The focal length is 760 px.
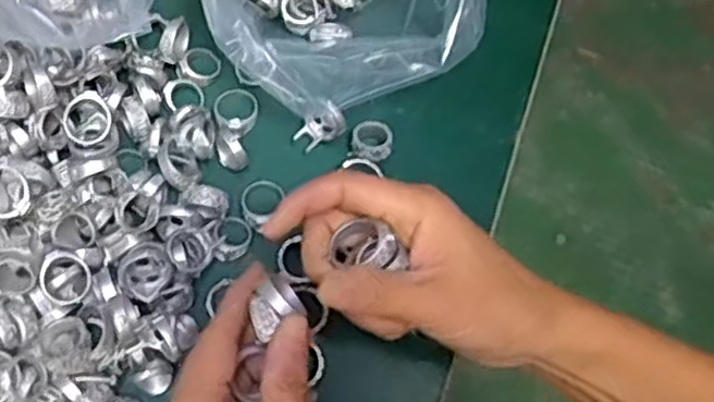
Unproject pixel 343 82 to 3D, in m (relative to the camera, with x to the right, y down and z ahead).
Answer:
(-0.009, -0.066, 0.417)

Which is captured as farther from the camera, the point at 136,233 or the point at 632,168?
the point at 632,168

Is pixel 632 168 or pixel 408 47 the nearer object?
pixel 408 47

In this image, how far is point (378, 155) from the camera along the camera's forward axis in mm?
422

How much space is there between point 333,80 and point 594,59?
107.0 cm

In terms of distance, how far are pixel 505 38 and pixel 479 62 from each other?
0.027m

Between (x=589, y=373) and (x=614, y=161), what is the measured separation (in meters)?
0.925

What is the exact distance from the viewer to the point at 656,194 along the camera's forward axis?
1.210 m

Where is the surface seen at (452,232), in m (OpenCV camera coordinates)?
(0.038, 0.012, 0.328)

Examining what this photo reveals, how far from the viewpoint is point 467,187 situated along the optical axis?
1.457ft

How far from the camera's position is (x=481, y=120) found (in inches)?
17.72

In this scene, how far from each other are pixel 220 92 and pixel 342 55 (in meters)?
0.074

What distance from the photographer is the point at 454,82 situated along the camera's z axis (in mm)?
443

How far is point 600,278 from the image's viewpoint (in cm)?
117.7

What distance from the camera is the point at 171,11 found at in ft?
1.481

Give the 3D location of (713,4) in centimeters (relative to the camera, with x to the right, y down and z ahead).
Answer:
(64.3, -36.6, 146.7)

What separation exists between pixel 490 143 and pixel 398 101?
0.189ft

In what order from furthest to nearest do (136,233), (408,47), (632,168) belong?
(632,168), (408,47), (136,233)

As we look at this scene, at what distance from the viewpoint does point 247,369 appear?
1.059 ft

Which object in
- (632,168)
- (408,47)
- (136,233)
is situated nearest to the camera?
(136,233)

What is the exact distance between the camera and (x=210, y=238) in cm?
39.6

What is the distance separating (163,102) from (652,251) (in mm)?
936
